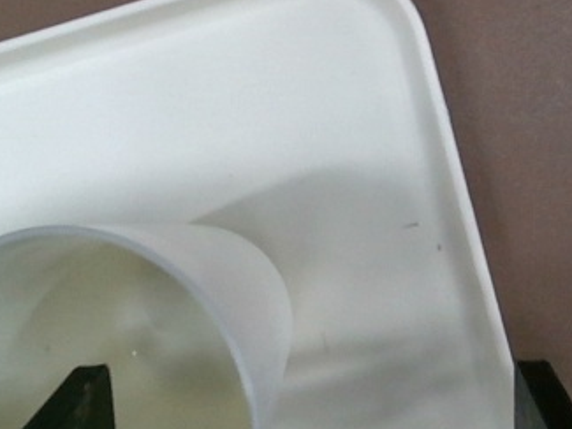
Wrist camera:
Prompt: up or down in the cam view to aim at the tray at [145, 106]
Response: up

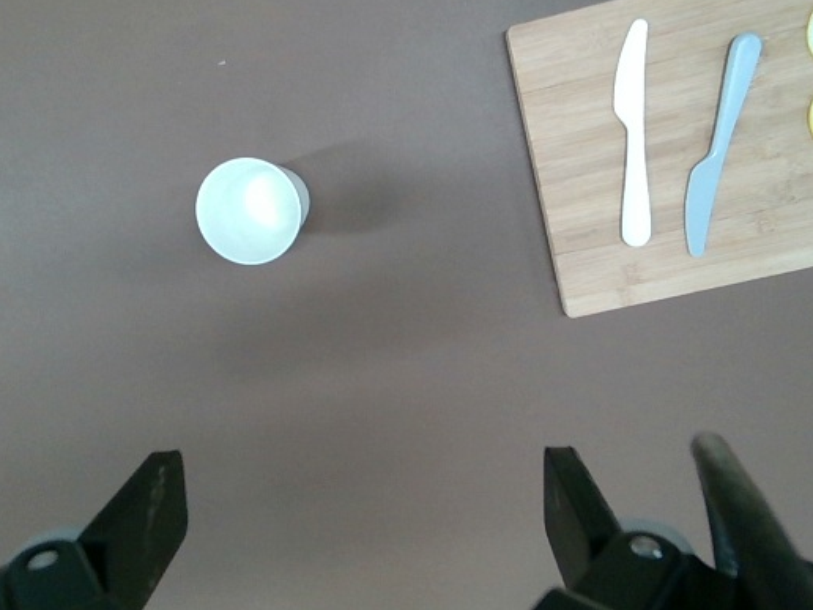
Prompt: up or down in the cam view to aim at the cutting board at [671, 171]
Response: up

